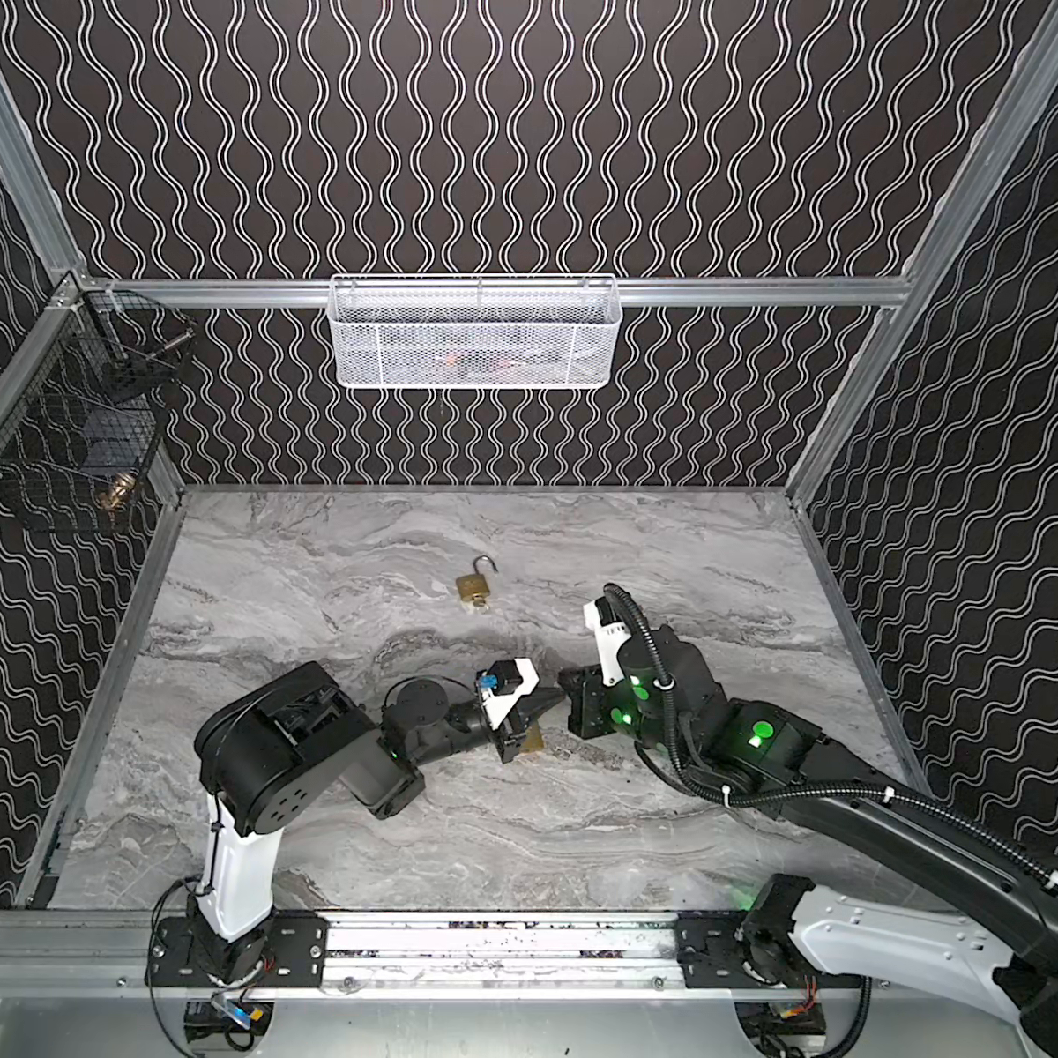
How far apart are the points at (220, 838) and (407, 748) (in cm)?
21.7
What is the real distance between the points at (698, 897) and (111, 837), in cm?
74.3
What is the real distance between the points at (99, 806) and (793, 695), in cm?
98.6
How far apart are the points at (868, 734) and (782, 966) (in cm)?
41.3
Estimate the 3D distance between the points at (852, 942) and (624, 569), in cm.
62.6
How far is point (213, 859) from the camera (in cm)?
58.5
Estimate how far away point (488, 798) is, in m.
0.875
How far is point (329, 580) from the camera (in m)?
1.102
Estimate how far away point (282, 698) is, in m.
0.552
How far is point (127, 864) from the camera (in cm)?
82.4
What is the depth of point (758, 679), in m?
0.989
